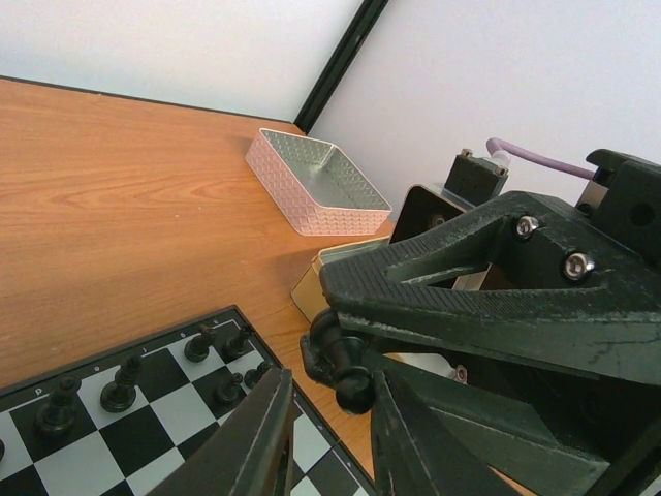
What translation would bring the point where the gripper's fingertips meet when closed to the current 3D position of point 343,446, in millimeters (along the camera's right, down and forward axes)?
(11, 116, 211)

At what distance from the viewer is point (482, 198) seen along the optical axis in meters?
0.176

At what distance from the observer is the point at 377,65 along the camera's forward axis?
774mm

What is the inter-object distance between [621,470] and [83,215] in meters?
0.396

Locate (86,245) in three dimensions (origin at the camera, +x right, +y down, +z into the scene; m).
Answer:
(-0.201, -0.003, 0.335)

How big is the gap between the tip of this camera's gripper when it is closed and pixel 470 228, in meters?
0.060

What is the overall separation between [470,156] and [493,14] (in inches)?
23.79

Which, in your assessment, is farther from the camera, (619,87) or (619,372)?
(619,87)

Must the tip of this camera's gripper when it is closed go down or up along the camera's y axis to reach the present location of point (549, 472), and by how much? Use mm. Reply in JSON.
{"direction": "down", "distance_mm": 22}

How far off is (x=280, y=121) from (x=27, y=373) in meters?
0.701

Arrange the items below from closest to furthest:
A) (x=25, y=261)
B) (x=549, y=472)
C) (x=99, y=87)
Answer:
(x=549, y=472), (x=25, y=261), (x=99, y=87)

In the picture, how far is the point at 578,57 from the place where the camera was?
58.3cm

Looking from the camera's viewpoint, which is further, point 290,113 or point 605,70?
point 290,113

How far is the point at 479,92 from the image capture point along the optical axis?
0.670 meters

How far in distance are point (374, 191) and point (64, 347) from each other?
0.479 m

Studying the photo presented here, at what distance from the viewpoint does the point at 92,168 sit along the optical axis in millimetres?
406

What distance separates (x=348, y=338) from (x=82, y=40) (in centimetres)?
57.9

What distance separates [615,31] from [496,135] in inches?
7.82

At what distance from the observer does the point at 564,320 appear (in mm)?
82

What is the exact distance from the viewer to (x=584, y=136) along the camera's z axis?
1.943 ft

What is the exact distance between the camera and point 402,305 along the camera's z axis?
0.288 ft

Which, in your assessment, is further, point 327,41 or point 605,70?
point 327,41

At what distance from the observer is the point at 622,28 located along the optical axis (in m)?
0.550

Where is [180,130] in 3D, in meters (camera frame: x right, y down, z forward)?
(-0.203, -0.163, 0.555)

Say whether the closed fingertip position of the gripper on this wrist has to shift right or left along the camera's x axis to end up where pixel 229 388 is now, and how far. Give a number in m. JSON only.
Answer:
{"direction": "left", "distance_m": 0.069}

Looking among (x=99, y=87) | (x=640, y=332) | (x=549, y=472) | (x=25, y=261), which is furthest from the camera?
(x=99, y=87)

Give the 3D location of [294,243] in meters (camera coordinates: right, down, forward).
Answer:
(-0.040, -0.007, 0.506)
